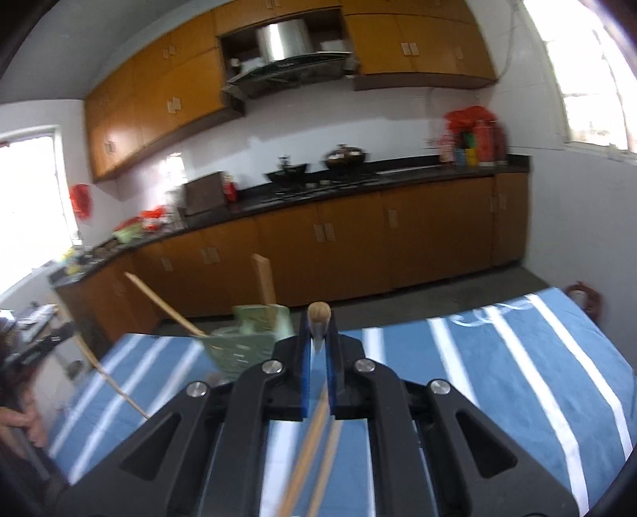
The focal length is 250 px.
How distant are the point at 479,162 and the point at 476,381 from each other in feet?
5.891

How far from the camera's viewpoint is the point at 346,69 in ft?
4.482

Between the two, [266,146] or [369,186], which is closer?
[369,186]

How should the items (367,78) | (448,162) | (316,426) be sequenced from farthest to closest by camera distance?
(448,162) > (367,78) > (316,426)

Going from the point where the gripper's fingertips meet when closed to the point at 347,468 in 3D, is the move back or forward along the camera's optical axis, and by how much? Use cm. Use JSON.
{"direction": "forward", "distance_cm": 8.9}

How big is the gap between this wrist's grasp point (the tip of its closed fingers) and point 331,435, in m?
0.247

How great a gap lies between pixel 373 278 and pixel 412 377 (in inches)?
48.99

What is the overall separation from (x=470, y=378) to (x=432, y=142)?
1.936m

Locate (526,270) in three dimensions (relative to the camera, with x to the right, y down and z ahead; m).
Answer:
(1.677, 0.091, 1.431)

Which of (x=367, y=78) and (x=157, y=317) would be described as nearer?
(x=367, y=78)

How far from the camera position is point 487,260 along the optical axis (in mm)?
1465

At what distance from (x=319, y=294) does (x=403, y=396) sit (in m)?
1.571

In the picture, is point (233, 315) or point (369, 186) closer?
point (369, 186)

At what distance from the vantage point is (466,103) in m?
1.512

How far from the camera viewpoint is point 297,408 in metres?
0.064

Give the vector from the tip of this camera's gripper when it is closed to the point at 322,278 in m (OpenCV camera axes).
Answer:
(0.028, 0.090, 1.443)

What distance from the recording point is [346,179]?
5.010 ft

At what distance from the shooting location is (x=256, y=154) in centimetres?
180.9

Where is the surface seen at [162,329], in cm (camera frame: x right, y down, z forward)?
(-131.7, 60.0, 171.6)

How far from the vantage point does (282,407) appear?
2.52 inches

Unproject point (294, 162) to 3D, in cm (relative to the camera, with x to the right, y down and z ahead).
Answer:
(-18.4, -76.9, 182.4)

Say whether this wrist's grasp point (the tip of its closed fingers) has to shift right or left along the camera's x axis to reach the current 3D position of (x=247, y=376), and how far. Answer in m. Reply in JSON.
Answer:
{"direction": "left", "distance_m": 0.024}

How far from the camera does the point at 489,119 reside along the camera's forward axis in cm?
130.6

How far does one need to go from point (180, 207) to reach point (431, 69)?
231.1 centimetres

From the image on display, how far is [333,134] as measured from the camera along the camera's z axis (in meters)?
1.731

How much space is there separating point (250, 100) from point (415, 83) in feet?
4.333

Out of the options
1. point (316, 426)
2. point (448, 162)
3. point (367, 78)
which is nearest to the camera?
point (316, 426)
